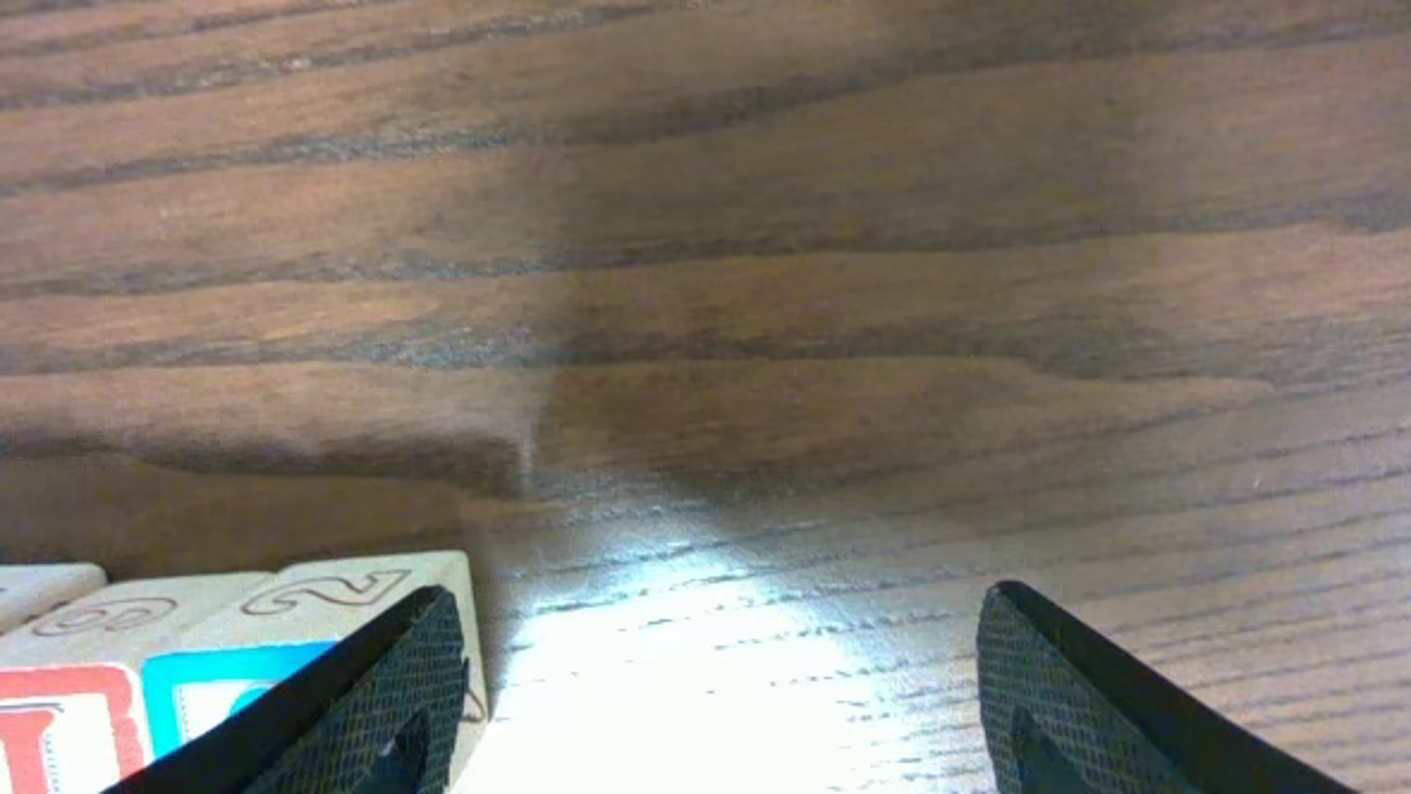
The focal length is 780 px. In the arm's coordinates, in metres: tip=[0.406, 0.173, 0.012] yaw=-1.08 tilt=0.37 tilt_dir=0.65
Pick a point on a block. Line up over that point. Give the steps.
Block: pixel (3, 594)
Going straight down, the gripper lands at: (719, 583)
Gap right in the image ≈ -0.102 m
Gap up in the image ≈ -0.001 m
Image right, in the arm's axes = (cos(yaw), sin(yaw)) = (cos(-1.08), sin(-1.08)) = (0.471, -0.882)
Image up, in the arm's axes = (-sin(yaw), cos(yaw)) = (0.882, 0.471)
Move = gap right × image right + gap up × image up = -0.102 × (0.471, -0.882) + (-0.001) × (0.882, 0.471) = (-0.049, 0.089) m
New position = tip + move = (0.406, 0.173) + (-0.049, 0.089) = (0.357, 0.262) m
Length of the move = √((-0.049)² + 0.089²) = 0.102 m
Lined up before the move (within 0.02 m)? 0.102 ≥ 0.02, so no
